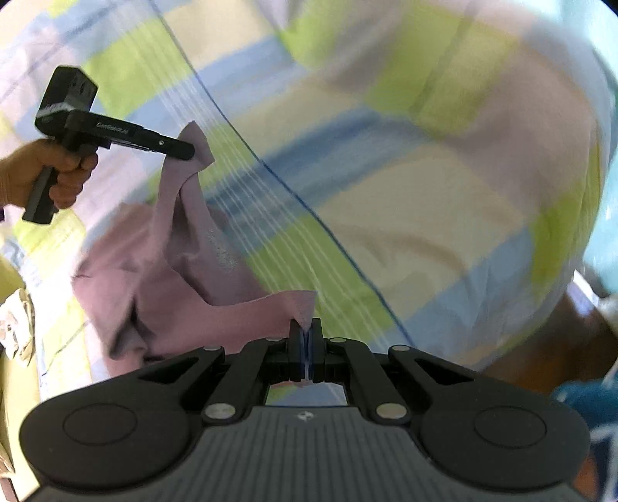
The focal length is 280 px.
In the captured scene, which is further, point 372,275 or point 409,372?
point 372,275

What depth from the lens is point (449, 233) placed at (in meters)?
0.242

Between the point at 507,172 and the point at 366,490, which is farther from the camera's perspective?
the point at 507,172

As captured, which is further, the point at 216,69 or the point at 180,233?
the point at 216,69

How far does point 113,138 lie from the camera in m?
0.195

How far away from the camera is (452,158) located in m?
0.273

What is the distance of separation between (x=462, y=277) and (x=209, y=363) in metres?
0.225

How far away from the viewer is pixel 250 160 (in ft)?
1.115

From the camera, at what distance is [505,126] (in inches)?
8.60

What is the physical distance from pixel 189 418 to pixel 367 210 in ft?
0.781

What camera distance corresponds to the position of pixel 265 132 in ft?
1.196

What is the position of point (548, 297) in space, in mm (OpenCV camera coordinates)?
(219, 32, 193)

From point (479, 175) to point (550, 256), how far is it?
0.112 meters

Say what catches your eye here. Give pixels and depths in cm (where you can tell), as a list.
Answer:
- pale cloth [16, 328]
- wooden floor [548, 348]: 18.6 cm
- mauve-pink garment [162, 278]
- checked bed sheet [405, 216]: 25.1 cm

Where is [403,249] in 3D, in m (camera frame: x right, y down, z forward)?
(0.084, -0.011, 0.243)

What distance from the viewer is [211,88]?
1.312 feet

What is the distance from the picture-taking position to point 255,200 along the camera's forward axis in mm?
304

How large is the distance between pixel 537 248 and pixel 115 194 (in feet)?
2.014
